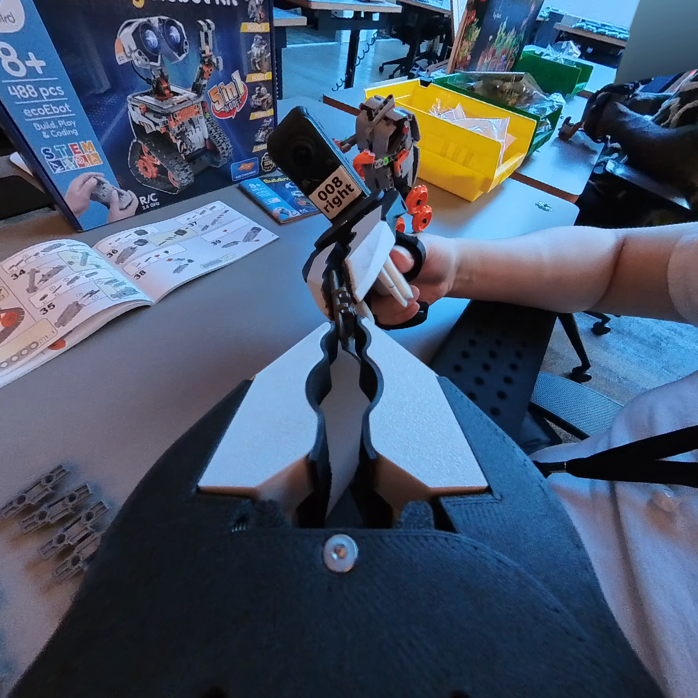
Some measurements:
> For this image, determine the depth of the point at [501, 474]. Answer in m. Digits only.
0.067
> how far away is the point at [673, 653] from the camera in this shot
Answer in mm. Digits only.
154
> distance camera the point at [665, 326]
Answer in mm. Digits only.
1565
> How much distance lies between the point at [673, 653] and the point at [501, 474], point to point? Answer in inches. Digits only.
8.2
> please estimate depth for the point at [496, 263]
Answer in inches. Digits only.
11.8
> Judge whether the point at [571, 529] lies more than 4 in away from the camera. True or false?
False
